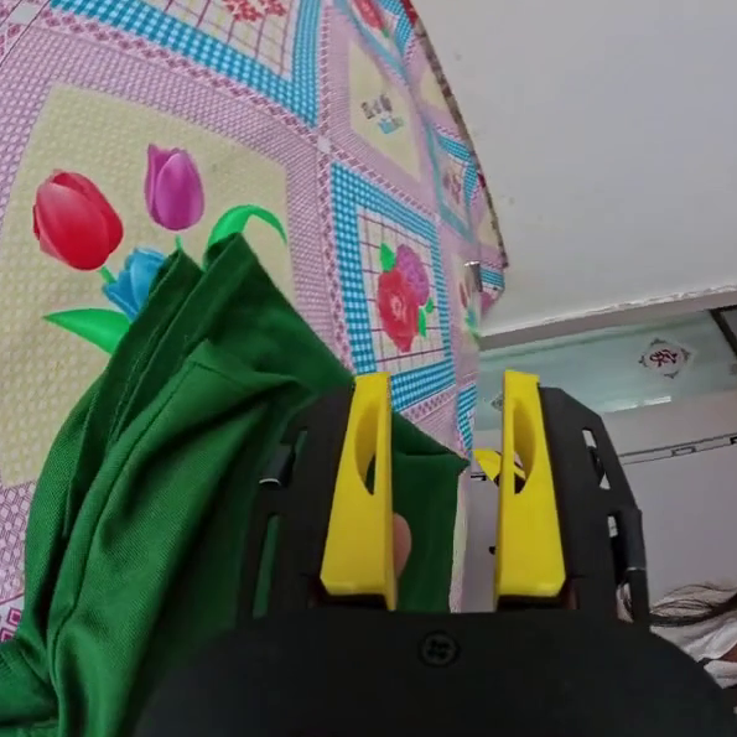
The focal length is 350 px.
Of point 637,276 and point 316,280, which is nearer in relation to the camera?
point 316,280

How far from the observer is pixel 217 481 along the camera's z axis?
5.02 inches

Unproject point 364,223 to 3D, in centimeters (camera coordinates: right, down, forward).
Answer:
(-0.7, -13.3, 31.0)

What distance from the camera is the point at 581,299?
0.80 metres

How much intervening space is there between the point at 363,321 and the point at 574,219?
2.259 ft

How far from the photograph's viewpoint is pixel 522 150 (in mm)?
628

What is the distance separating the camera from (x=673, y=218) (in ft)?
1.84

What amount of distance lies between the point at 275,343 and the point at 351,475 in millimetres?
120

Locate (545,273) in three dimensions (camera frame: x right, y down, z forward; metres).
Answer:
(0.442, -0.250, 0.792)

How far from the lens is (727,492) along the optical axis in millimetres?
979

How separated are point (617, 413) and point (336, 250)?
196.0cm

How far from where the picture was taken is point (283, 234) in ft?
0.72

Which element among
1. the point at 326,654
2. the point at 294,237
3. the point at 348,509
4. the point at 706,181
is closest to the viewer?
the point at 326,654

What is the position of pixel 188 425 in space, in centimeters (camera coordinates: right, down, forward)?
(-6.6, 2.0, 12.0)

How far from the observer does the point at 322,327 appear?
0.794ft

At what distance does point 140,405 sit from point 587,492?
151 mm

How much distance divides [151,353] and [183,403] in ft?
0.10

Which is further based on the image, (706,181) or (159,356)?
(706,181)

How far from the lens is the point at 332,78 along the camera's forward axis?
28.8cm

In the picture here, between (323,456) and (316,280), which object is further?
(316,280)

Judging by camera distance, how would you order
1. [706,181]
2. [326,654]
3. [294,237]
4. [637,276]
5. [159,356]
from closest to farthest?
[326,654]
[159,356]
[294,237]
[706,181]
[637,276]

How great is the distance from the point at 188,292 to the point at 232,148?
4.37 inches

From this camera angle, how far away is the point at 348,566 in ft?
0.22
